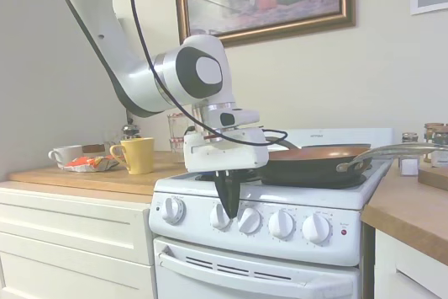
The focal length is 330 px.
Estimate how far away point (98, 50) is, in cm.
53.3
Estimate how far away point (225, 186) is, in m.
0.653
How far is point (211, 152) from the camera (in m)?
0.651
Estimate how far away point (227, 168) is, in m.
0.643
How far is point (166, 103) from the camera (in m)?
0.555
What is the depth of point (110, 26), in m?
0.529
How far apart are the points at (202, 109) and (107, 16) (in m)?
0.210
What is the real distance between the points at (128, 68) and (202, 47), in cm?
13.0
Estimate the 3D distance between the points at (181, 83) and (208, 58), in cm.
7.1
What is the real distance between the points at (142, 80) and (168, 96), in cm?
5.1
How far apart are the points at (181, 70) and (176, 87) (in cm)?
2.8
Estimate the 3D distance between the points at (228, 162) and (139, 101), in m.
0.189
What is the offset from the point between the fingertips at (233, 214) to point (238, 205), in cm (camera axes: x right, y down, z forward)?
1.0, -1.7, -0.2
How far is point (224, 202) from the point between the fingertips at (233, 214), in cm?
3.0
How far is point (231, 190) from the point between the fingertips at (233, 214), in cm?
5.5
